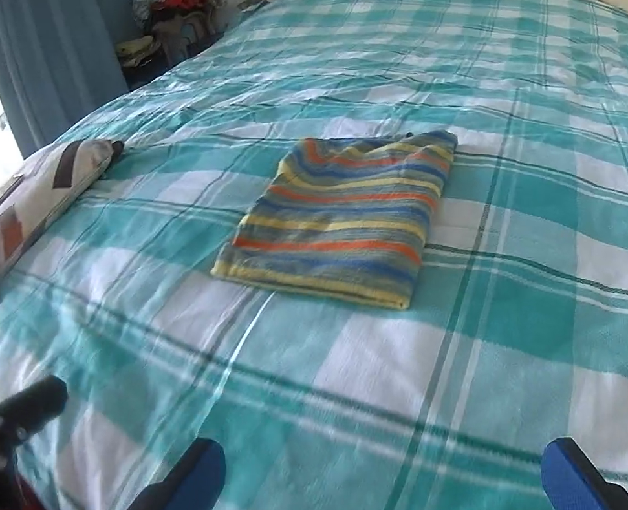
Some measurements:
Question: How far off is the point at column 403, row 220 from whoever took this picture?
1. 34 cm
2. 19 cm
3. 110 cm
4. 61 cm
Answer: 1. 34 cm

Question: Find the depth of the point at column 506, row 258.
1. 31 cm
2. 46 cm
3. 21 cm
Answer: 1. 31 cm

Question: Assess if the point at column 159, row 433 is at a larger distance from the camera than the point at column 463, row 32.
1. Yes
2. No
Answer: 2. No

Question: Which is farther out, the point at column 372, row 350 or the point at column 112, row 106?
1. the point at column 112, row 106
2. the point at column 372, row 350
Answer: 1. the point at column 112, row 106

